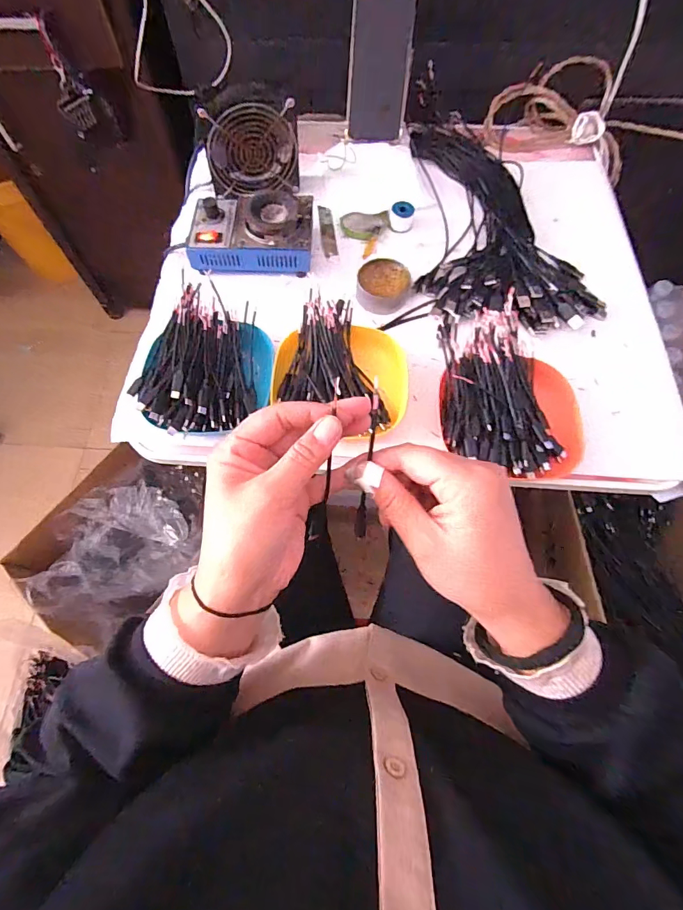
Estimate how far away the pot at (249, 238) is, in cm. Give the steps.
Endpoints: (190, 231), (312, 234)
True size ~ 15.1 cm
Apparent size = sqrt((312 - 190)**2 + (234 - 231)**2) = 122 px
Focal length ~ 420 px
Distance = focal length * true size / apparent size = 420 * 15.1 / 122 = 52.0 cm
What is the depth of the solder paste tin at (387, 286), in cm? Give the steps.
Endpoints: (384, 258), (384, 315)
True size ~ 6.9 cm
Apparent size = 315 - 258 = 57 px
Distance = focal length * true size / apparent size = 420 * 6.9 / 57 = 50.8 cm
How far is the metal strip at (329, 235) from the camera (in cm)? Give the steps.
Endpoints: (323, 206), (330, 258)
True size ~ 7.0 cm
Apparent size = sqrt((330 - 323)**2 + (258 - 206)**2) = 52 px
Distance = focal length * true size / apparent size = 420 * 7.0 / 52 = 56.5 cm
